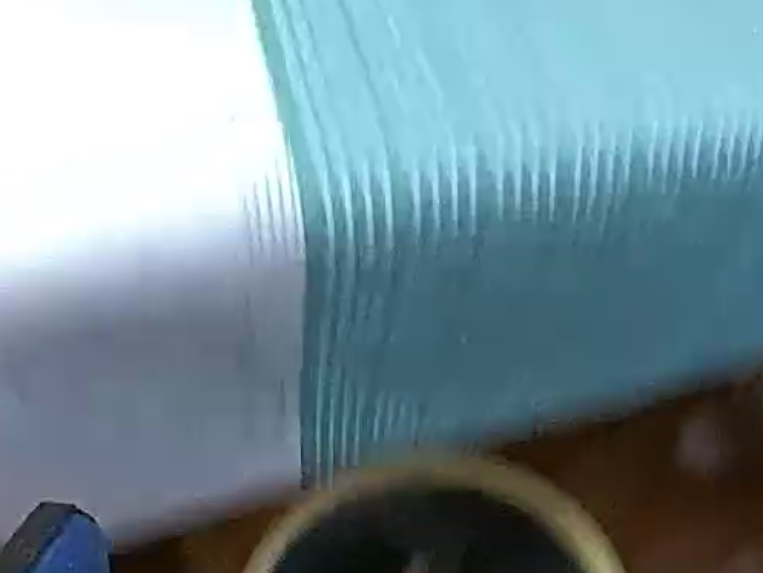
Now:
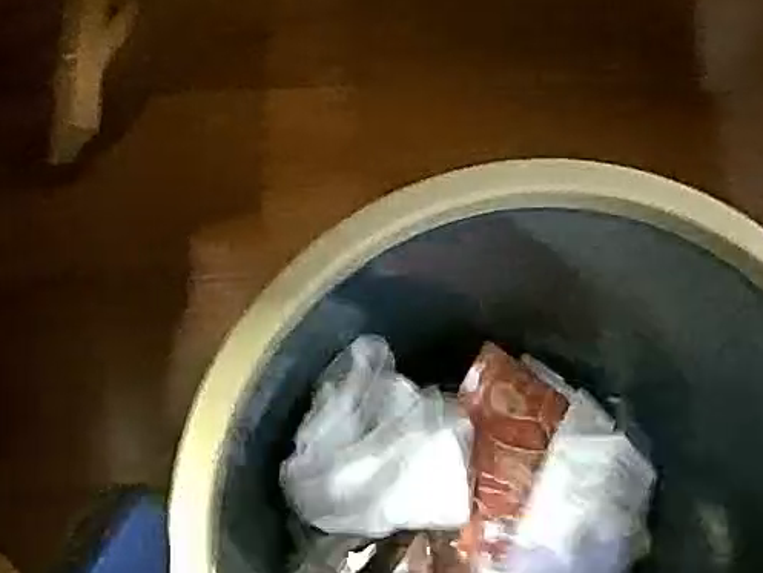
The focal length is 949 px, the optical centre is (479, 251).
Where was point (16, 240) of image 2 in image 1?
hidden
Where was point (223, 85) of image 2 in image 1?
hidden
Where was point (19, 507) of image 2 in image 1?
out of view
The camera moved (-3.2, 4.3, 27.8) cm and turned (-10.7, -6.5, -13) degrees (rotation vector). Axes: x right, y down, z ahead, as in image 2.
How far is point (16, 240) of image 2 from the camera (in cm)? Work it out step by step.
Same point in image 1: hidden, so can't triangulate
Depth by eye ≈ 50.6 cm
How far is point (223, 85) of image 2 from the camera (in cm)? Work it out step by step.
Same point in image 1: hidden, so can't triangulate
Depth by eye ≈ 55.7 cm
